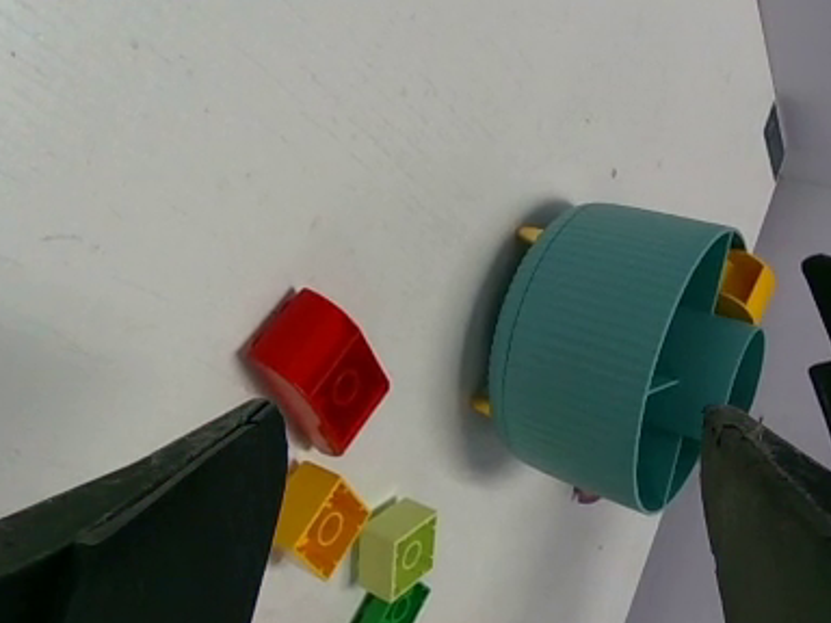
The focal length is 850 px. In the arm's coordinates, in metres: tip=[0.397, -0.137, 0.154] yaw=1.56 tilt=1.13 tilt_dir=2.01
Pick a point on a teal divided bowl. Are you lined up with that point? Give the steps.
Teal divided bowl: pixel (611, 355)
Where the gripper would land, going straight down: (6, 271)
Gap right in the picture: about 0.194 m
Gap up in the picture: about -0.099 m
Picture right, in the arm's axes = (cos(yaw), sin(yaw)) = (cos(1.56), sin(1.56)) = (0.011, 1.000)
Picture up, in the arm's axes = (-sin(yaw), cos(yaw)) = (-1.000, 0.011)
Move = gap right * picture right + gap up * picture up = 0.194 * (0.011, 1.000) + (-0.099) * (-1.000, 0.011) = (0.101, 0.193) m
Target = tip + move = (0.397, -0.137) + (0.101, 0.193) = (0.498, 0.056) m
Distance to move = sqrt(0.101^2 + 0.193^2) = 0.218 m
Lined up (within 0.02 m)? 0.218 >= 0.02, so no
